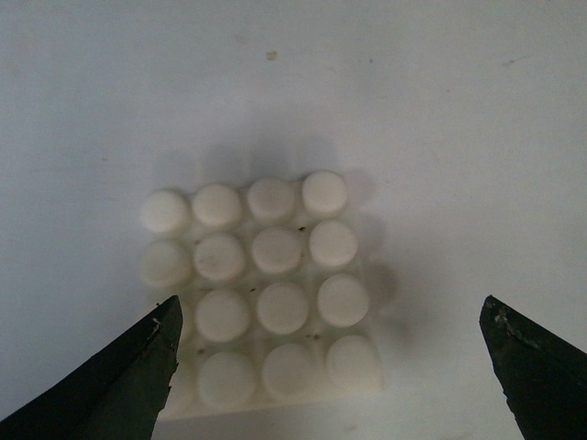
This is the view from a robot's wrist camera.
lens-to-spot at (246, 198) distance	0.21 m.
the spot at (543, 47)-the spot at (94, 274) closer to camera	The spot at (94, 274).
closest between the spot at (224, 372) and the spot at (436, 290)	The spot at (224, 372).
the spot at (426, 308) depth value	0.20 m.
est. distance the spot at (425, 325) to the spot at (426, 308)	0.01 m.
